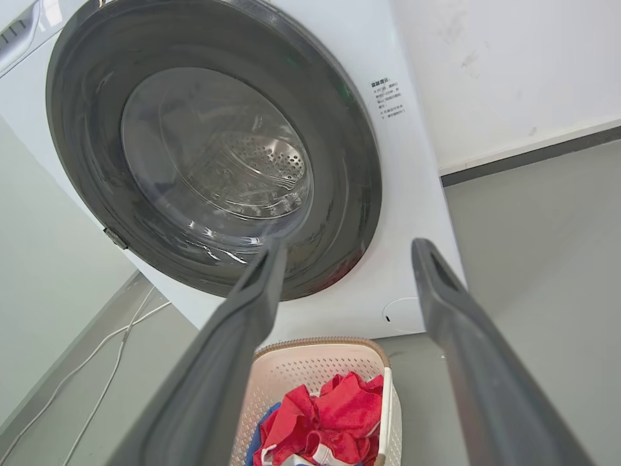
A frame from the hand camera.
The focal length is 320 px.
Q: Point (x=370, y=329) or point (x=137, y=270): which one is farther away from the camera?
A: point (x=137, y=270)
Q: Could you check which is nearer to the camera, point (x=508, y=63) or point (x=598, y=428)?
A: point (x=598, y=428)
Q: Let me know the depth of point (x=309, y=310). Report lengths in mm. Leave out the unit.
A: 663
Q: Tell me by how much point (x=9, y=215) is farther from the camera than point (x=519, y=167). Report lengths in mm. Leave out the unit.
A: 158
Q: Can you measure point (x=598, y=428) to point (x=508, y=63) (mm)? Leave out the unit.
A: 867
